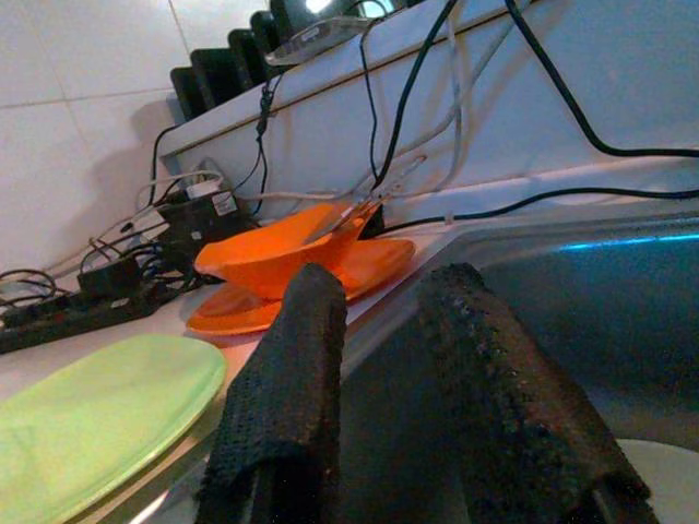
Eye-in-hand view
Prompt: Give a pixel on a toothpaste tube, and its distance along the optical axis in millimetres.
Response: There isn't a toothpaste tube in this view.

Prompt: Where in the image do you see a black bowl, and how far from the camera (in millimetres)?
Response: This image doesn't seem to have a black bowl in it.

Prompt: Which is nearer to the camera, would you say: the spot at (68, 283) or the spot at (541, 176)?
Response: The spot at (541, 176), it seems.

